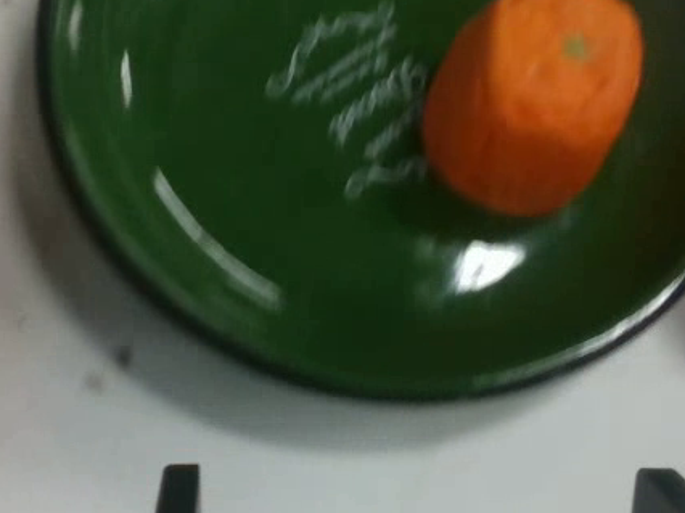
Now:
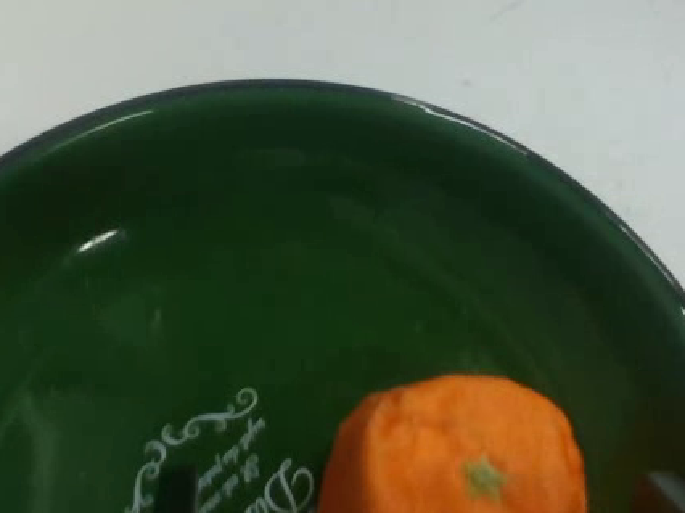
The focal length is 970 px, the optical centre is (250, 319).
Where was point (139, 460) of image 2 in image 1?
[297, 39]
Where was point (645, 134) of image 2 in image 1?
out of view
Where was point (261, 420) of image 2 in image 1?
[394, 25]
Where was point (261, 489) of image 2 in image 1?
[385, 77]
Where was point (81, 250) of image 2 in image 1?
out of view
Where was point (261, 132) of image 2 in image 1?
out of view
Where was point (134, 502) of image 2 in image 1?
[289, 68]
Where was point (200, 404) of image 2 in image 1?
[349, 4]
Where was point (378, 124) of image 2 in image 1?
out of view
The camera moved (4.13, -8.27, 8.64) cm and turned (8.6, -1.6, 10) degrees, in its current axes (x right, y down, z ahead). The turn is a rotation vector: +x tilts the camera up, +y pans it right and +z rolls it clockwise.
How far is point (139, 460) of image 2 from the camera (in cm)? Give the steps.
In image 1: (297, 39)
Lens distortion: small
Without the rotation = (297, 39) rotated by (-8.6, 1.6, -10) degrees = (287, 184)
Shift in y = 184 − 460 = -276 px
Pixels from centre = 184 − 319 = -135 px
Depth = (focal length × move down − pixels from centre × move ahead) / shift = (970 × (-8.27) − (-135) × 8.64) / (-276) = (-8021.9 − (-1166.4)) / (-276) = -6855.5 / (-276) = 24.8 cm
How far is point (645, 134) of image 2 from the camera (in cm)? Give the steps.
In image 1: out of view, so can't triangulate
Estimated depth ≈ 28.8 cm
